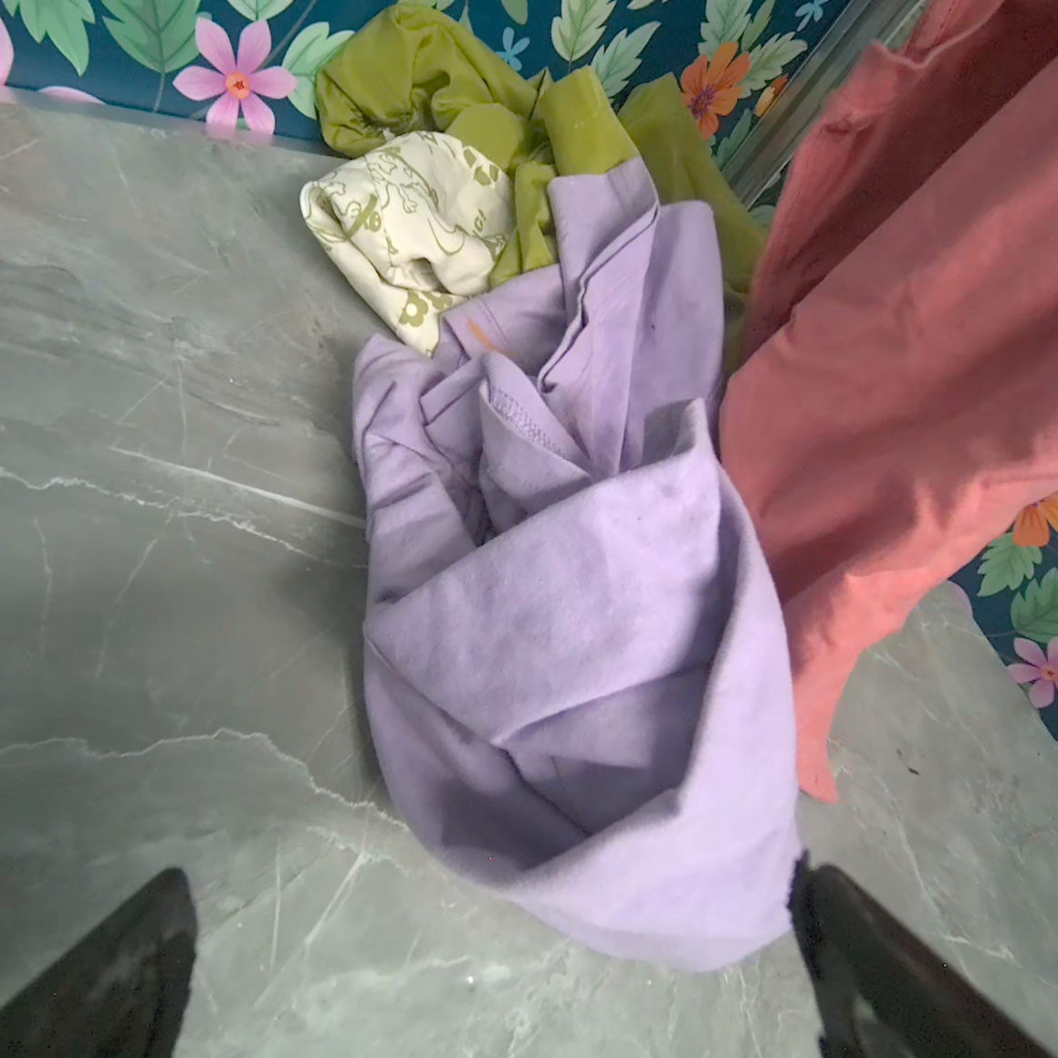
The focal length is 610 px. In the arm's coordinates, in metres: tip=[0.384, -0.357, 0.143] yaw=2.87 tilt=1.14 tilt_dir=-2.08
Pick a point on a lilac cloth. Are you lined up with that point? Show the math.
Lilac cloth: pixel (565, 617)
Going straight down, the gripper lands at: (310, 962)
Gap right in the picture: about 0.047 m
Gap up in the picture: about 0.083 m
Picture right, in the arm's axes = (cos(yaw), sin(yaw)) = (cos(2.87), sin(2.87)) = (-0.963, 0.268)
Picture up, in the arm's axes = (-sin(yaw), cos(yaw)) = (-0.268, -0.963)
Move = gap right * picture right + gap up * picture up = 0.047 * (-0.963, 0.268) + 0.083 * (-0.268, -0.963) = (-0.068, -0.067) m
Target = tip + move = (0.384, -0.357) + (-0.068, -0.067) = (0.316, -0.424) m
Distance to move = sqrt((-0.068)^2 + (-0.067)^2) = 0.095 m
Lined up (within 0.02 m)? 0.095 >= 0.02, so no
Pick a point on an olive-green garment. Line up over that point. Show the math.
Olive-green garment: pixel (469, 94)
Going straight down, the gripper lands at: (310, 962)
Gap right in the picture: about 0.006 m
Gap up in the picture: about 0.406 m
Picture right, in the arm's axes = (cos(yaw), sin(yaw)) = (cos(2.87), sin(2.87)) = (-0.963, 0.268)
Picture up, in the arm's axes = (-sin(yaw), cos(yaw)) = (-0.268, -0.963)
Move = gap right * picture right + gap up * picture up = 0.006 * (-0.963, 0.268) + 0.406 * (-0.268, -0.963) = (-0.115, -0.389) m
Target = tip + move = (0.384, -0.357) + (-0.115, -0.389) = (0.269, -0.746) m
Distance to move = sqrt((-0.115)^2 + (-0.389)^2) = 0.406 m
Lined up already (within 0.02 m)? 0.406 >= 0.02, so no
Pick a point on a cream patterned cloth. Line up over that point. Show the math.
Cream patterned cloth: pixel (413, 226)
Going straight down, the gripper lands at: (310, 962)
Gap right in the picture: about -0.013 m, after correcting for the viewing angle (in raw pixels, the point is right of the landing spot)
Gap up in the picture: about 0.271 m
Picture right, in the arm's axes = (cos(yaw), sin(yaw)) = (cos(2.87), sin(2.87)) = (-0.963, 0.268)
Picture up, in the arm's axes = (-sin(yaw), cos(yaw)) = (-0.268, -0.963)
Move = gap right * picture right + gap up * picture up = -0.013 * (-0.963, 0.268) + 0.271 * (-0.268, -0.963) = (-0.060, -0.264) m
Target = tip + move = (0.384, -0.357) + (-0.060, -0.264) = (0.324, -0.621) m
Distance to move = sqrt((-0.060)^2 + (-0.264)^2) = 0.271 m
Lined up already (within 0.02 m)? 0.271 >= 0.02, so no
